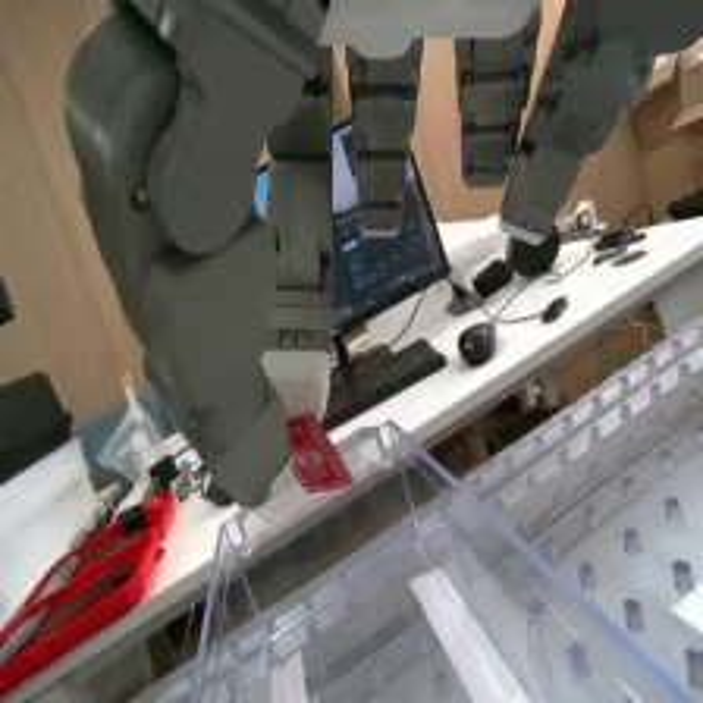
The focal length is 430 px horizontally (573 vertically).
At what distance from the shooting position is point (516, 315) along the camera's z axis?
0.798 m

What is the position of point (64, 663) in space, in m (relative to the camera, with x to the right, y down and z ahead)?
(-0.339, 0.274, 0.496)

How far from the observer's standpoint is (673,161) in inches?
107.12

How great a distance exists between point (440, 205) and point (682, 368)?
2397 millimetres

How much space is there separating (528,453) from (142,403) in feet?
7.489

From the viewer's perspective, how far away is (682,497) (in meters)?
0.200

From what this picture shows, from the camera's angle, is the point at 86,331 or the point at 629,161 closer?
the point at 86,331

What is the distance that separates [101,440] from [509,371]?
2.219 metres

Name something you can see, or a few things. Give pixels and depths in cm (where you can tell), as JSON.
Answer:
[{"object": "monitor", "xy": [390, 252], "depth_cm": 93.9}, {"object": "white table", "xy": [550, 321], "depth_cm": 69.0}, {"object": "red pcb board", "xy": [321, 456]}]

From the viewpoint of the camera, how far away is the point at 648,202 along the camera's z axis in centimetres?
294.6

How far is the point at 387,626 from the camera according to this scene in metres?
0.211

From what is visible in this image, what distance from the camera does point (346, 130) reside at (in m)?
0.942

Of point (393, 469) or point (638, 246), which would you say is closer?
point (393, 469)

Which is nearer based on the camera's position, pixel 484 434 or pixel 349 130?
pixel 349 130

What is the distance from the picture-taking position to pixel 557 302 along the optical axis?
721mm

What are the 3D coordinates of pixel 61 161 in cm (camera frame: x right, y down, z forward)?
(-154.5, -74.7, 223.4)

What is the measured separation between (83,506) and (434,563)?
106.3cm

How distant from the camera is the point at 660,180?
2826 millimetres
